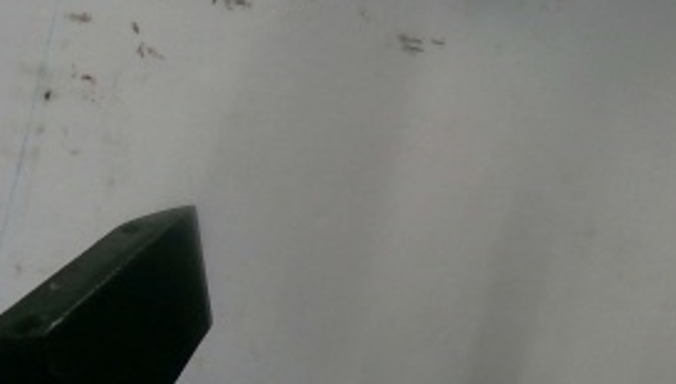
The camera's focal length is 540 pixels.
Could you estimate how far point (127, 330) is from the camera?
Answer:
Maybe 74 millimetres.
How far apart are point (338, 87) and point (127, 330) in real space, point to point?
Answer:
Somewhere around 136 millimetres.
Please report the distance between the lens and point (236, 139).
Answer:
Estimated at 200 millimetres.
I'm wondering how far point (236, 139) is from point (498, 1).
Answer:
Around 106 millimetres.
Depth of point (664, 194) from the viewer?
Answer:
About 169 millimetres.
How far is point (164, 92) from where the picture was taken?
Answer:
It's about 207 millimetres away.
